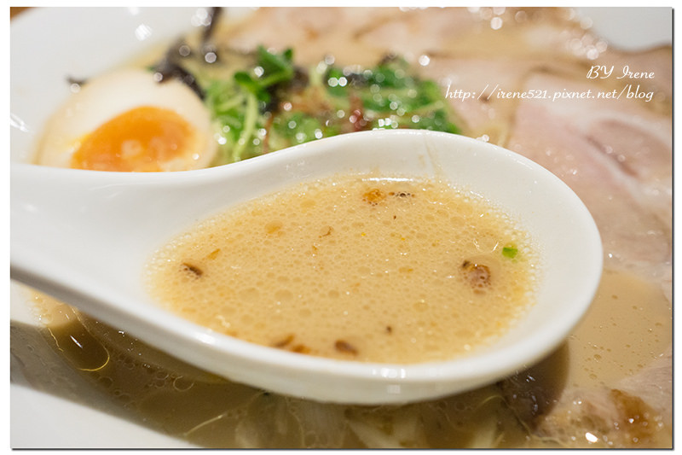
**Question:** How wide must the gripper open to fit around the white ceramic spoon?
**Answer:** 4.6 cm

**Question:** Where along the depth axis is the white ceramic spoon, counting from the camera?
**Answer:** 13.7 cm

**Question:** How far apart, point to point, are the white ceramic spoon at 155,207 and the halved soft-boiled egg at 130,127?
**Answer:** 4.9 cm

